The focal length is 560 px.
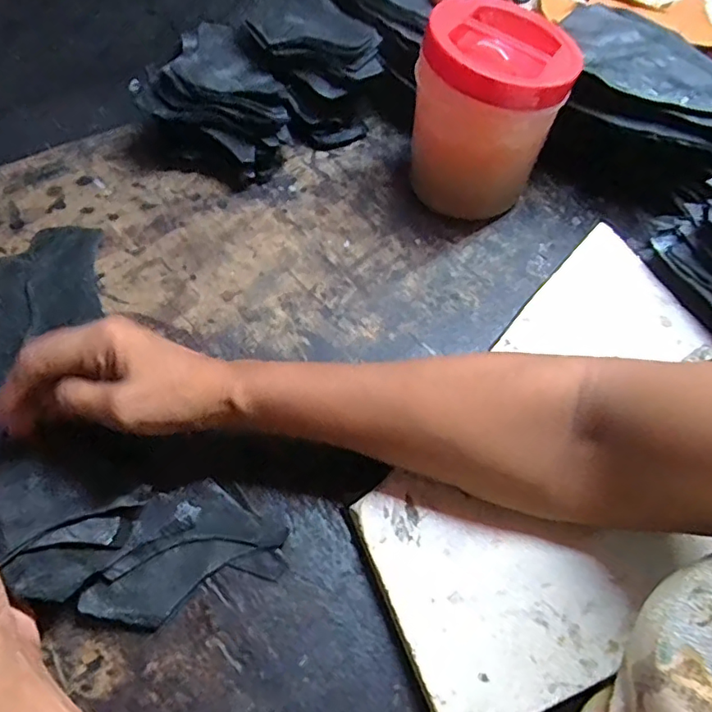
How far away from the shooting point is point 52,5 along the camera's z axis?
509 millimetres

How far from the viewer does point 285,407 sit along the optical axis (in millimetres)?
328

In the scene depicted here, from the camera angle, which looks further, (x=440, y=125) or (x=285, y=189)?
(x=285, y=189)

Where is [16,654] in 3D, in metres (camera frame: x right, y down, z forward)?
(-0.164, 0.144, 0.272)

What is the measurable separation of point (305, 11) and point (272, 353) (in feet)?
1.113

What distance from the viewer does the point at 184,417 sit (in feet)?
1.044

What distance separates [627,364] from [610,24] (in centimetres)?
36.7

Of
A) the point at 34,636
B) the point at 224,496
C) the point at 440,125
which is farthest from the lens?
the point at 440,125

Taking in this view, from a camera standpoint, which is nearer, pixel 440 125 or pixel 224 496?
pixel 224 496

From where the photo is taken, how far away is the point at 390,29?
0.523 m

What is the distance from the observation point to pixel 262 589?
1.111ft

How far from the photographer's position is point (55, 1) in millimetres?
508

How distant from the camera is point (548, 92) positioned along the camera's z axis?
0.405 m

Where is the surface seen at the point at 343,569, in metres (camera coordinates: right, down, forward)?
(-0.008, 0.129, 0.348)

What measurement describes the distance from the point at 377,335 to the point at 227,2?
419 mm

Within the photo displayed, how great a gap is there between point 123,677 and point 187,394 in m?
0.156

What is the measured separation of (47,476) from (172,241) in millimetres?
231

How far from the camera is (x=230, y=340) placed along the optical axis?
430 millimetres

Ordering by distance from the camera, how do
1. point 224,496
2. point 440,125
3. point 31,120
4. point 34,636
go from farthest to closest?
1. point 31,120
2. point 440,125
3. point 224,496
4. point 34,636

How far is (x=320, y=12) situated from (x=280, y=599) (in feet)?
1.655

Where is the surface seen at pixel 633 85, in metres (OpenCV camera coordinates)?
(0.227, -0.221, 0.454)

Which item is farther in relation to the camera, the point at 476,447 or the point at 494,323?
the point at 494,323

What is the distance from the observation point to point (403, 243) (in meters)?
0.495
